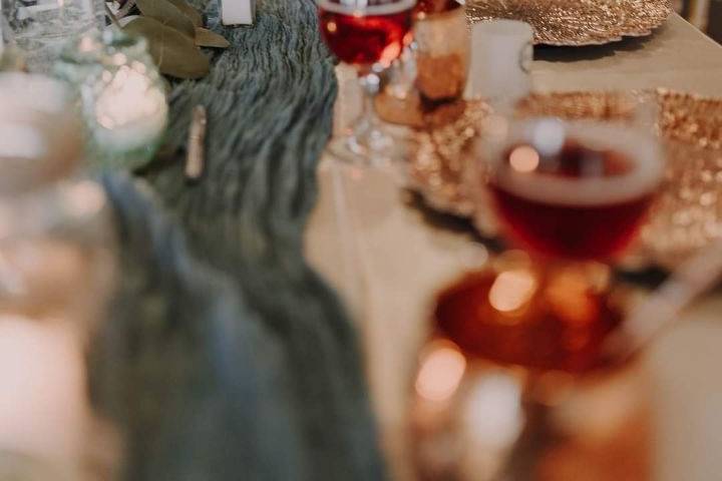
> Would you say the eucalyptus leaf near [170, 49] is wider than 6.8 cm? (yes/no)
no
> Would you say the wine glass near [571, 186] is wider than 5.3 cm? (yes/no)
yes
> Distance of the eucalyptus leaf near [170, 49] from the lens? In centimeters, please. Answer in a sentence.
The camera sees the eucalyptus leaf near [170, 49] at a depth of 107.4 cm.
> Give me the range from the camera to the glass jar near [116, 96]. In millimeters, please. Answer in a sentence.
The distance from the camera to the glass jar near [116, 96] is 869 mm.
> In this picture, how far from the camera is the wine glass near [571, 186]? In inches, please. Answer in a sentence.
The wine glass near [571, 186] has a depth from the camera of 27.1 in.
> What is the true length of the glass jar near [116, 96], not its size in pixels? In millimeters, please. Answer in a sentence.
Taking its longest dimension, the glass jar near [116, 96] measures about 92 mm.
